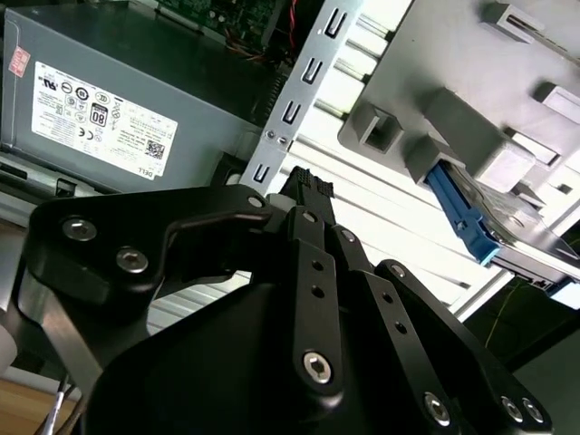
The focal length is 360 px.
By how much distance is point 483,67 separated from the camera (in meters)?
0.313

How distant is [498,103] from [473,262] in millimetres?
200

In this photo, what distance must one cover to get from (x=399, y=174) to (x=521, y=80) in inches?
5.31

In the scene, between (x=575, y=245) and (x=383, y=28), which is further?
(x=575, y=245)

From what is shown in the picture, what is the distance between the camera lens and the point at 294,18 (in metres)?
0.162

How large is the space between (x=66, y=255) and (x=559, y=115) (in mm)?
406

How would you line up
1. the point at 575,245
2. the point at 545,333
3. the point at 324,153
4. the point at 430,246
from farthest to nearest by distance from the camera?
the point at 545,333 > the point at 575,245 > the point at 430,246 > the point at 324,153

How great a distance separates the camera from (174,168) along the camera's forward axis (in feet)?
0.702

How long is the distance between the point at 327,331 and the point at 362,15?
305 millimetres

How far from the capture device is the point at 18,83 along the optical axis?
0.191 m

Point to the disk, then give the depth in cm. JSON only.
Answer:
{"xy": [471, 222], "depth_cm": 25.2}

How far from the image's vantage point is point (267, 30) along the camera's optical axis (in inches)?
6.73

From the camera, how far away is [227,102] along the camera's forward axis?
0.677 feet

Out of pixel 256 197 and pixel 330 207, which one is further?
pixel 330 207

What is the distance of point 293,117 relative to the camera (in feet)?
0.587

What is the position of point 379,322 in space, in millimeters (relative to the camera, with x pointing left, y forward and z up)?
(-21, 84, -25)

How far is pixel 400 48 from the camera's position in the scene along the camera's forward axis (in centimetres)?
31.0

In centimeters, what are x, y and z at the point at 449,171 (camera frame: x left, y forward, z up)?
(-14.2, 31.5, 3.9)
